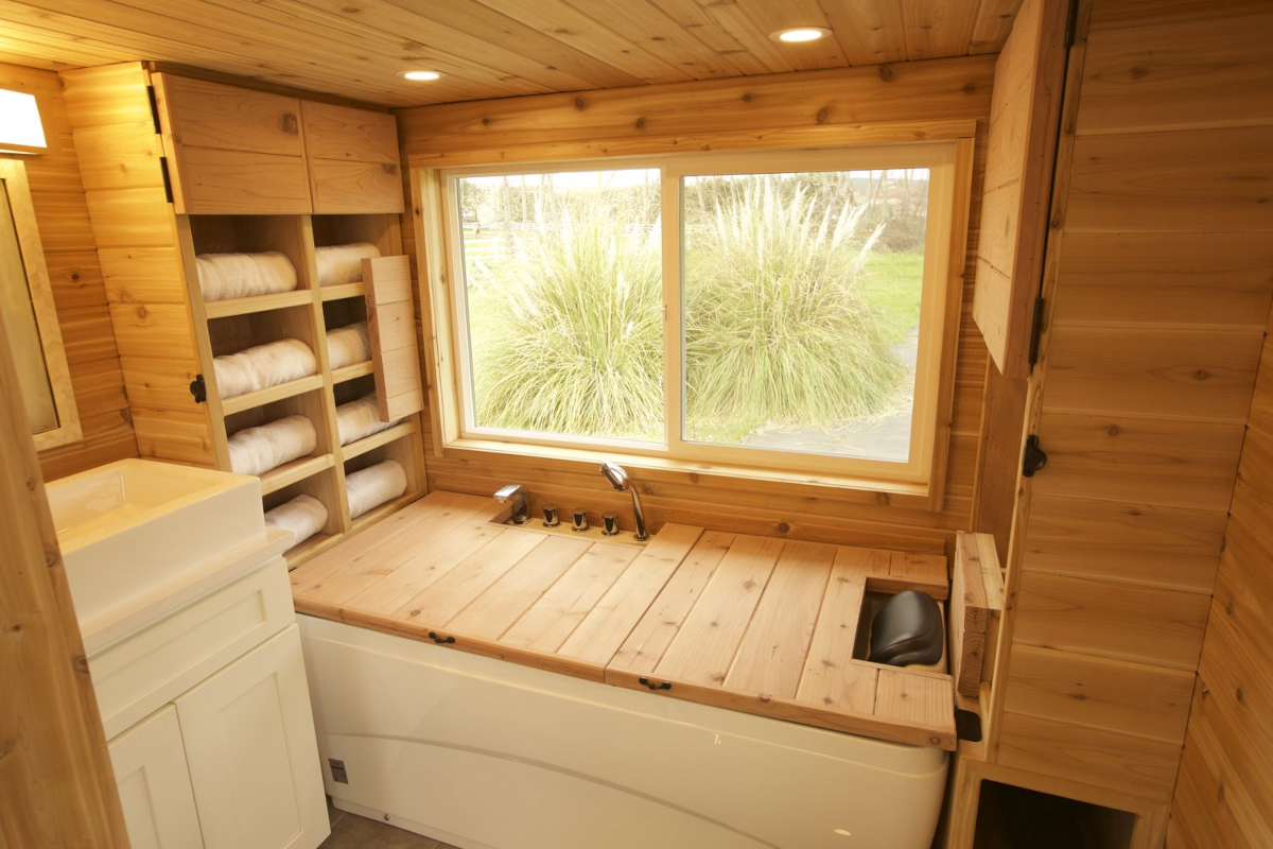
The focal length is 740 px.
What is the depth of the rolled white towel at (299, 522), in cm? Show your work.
Edge pixels: (270, 526), (320, 501)
True size ≈ 17.9 cm
Size in pixels = √((320 - 270)² + (526 - 501)²) = 56 px
Distance = focal length · true size / size in pixels = 740 · 17.9 / 56 = 236.5 cm
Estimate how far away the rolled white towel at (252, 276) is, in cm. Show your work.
Edge pixels: (198, 279), (295, 268)
True size ≈ 27.6 cm
Size in pixels = √((295 - 198)² + (279 - 268)²) = 98 px
Distance = focal length · true size / size in pixels = 740 · 27.6 / 98 = 208.4 cm
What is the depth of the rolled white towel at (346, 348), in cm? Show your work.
Edge pixels: (328, 350), (369, 340)
True size ≈ 14.5 cm
Size in pixels = √((369 - 328)² + (350 - 340)²) = 42 px
Distance = focal length · true size / size in pixels = 740 · 14.5 / 42 = 255.5 cm
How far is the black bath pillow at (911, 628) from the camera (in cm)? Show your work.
Edge pixels: (906, 590), (906, 666)
True size ≈ 19.0 cm
Size in pixels = 666 - 590 = 76 px
Distance = focal length · true size / size in pixels = 740 · 19.0 / 76 = 185.0 cm
